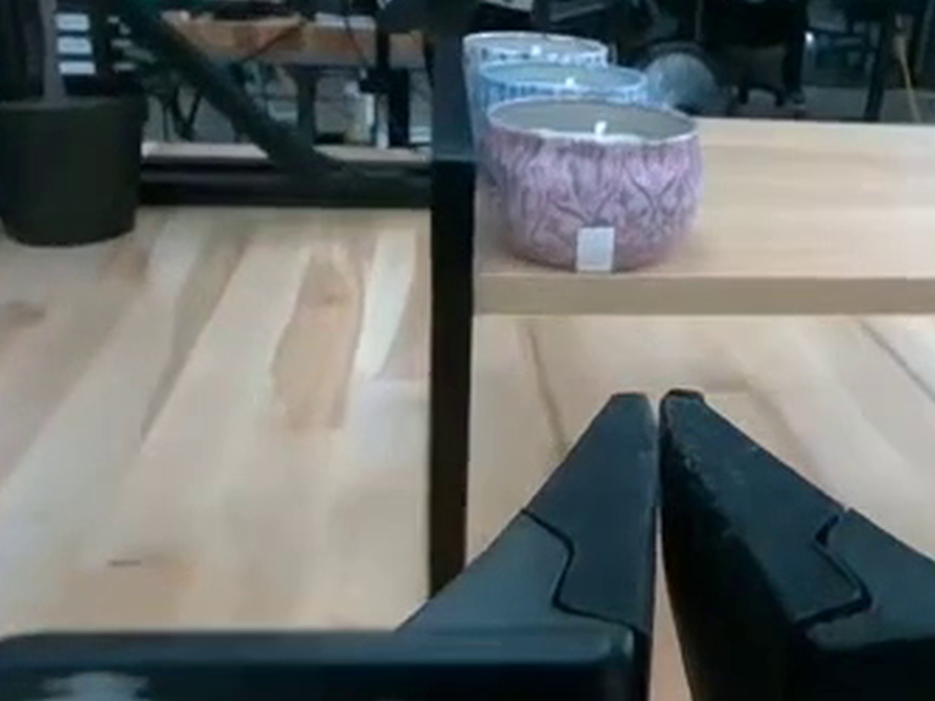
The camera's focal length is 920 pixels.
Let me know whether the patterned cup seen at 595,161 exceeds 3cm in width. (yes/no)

Yes

